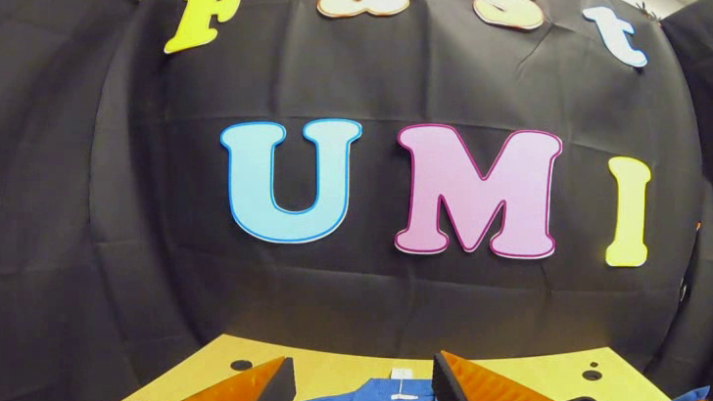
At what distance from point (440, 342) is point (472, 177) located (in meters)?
0.415

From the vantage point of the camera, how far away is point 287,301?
2.255 ft

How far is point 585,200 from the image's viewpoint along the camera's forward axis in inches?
19.49

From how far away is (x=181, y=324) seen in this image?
0.769m

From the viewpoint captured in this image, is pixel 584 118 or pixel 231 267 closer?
pixel 584 118

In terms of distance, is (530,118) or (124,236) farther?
(124,236)

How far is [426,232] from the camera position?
23.21 inches

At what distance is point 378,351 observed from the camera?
65.6 centimetres

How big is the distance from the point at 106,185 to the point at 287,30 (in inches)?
26.04

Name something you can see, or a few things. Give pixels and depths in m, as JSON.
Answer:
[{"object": "yellow table", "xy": [546, 372], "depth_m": 0.508}]

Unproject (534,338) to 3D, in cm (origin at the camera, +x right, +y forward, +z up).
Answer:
(39.1, 54.2, -33.5)

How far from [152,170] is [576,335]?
1160mm

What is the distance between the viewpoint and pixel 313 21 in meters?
0.594

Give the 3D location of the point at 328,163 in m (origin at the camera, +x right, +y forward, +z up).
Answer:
(-0.056, 0.627, 0.085)

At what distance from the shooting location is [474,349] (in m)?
0.589

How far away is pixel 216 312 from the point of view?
2.400 feet

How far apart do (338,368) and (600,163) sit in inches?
28.93
